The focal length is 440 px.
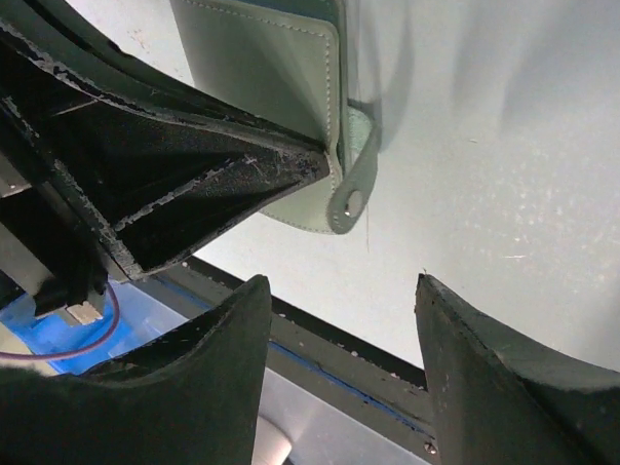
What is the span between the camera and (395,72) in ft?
0.49

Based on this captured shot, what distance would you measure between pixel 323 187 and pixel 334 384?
0.773 feet

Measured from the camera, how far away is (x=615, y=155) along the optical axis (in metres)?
0.12

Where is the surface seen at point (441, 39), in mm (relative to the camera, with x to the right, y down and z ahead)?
(41, -60, 133)

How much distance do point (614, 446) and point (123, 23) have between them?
0.839 feet

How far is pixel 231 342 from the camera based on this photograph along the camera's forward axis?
97mm

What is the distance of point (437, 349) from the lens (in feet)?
0.36

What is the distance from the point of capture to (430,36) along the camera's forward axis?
0.13 m

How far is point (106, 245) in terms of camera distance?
148 millimetres

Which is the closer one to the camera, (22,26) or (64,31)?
(22,26)

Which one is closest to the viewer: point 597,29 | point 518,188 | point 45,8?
point 597,29

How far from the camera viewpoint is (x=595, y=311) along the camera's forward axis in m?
0.16

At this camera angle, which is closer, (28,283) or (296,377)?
(28,283)

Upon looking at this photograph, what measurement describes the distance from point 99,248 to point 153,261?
1.9cm

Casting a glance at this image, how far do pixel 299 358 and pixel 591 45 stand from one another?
0.33 meters

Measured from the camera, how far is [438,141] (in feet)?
0.52

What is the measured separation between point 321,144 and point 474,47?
0.217 ft

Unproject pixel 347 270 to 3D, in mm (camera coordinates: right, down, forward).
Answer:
(22, 22, 252)

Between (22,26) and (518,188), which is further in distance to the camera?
(518,188)

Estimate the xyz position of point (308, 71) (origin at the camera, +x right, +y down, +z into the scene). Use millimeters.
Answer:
(0, -58, 159)

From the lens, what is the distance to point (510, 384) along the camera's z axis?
6.2cm

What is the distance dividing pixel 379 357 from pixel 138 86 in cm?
23.2

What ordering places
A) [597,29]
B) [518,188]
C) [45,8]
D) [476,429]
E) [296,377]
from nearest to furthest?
[476,429], [597,29], [45,8], [518,188], [296,377]
